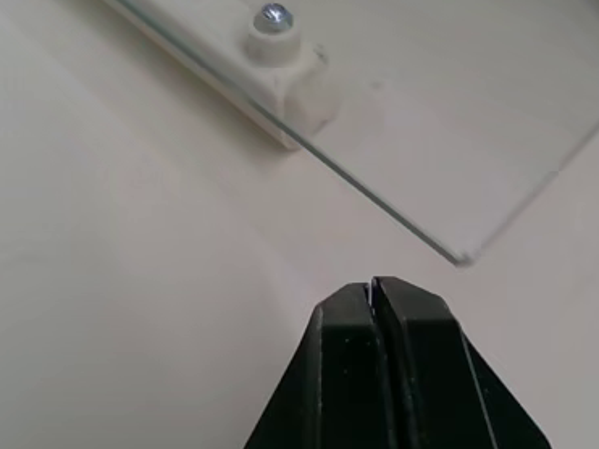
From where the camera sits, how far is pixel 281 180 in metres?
0.159

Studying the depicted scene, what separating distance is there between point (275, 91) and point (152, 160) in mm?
39

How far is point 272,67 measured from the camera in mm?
148

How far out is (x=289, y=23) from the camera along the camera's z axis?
14.7cm

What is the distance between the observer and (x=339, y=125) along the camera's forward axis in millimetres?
163

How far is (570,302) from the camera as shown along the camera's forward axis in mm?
136

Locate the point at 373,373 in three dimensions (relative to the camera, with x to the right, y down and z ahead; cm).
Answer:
(0.8, 1.6, 6.7)

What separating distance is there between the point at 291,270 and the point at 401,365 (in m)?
0.078

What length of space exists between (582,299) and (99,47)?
146 millimetres

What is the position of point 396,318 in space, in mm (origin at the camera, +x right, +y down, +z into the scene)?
(11, 11, 73)

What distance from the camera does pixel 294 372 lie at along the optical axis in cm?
7.2

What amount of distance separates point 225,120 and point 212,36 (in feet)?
0.082

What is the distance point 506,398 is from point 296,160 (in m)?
0.104

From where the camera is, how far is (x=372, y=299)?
0.084m

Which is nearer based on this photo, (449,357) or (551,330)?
(449,357)

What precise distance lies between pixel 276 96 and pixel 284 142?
0.016 m

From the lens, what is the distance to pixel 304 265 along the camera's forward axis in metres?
0.145

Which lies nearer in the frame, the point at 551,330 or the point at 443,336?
the point at 443,336

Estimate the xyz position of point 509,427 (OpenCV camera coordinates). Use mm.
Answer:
(21, 20, 62)

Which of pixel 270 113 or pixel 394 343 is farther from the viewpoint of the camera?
pixel 270 113

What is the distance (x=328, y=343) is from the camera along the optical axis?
0.070 metres
